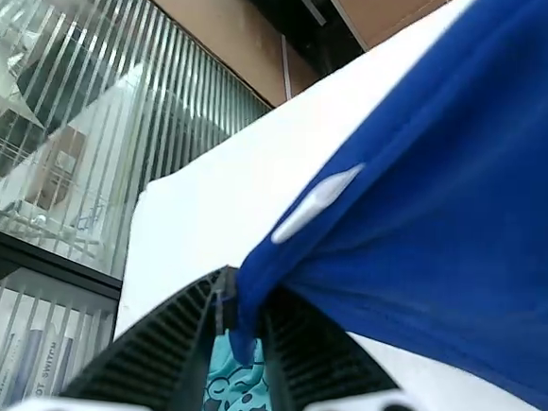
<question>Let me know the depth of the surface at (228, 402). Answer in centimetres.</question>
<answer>41.7</answer>
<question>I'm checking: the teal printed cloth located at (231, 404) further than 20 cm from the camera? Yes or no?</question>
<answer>yes</answer>
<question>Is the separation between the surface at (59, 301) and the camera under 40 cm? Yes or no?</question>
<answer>no</answer>
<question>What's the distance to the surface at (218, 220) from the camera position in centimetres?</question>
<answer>57.9</answer>
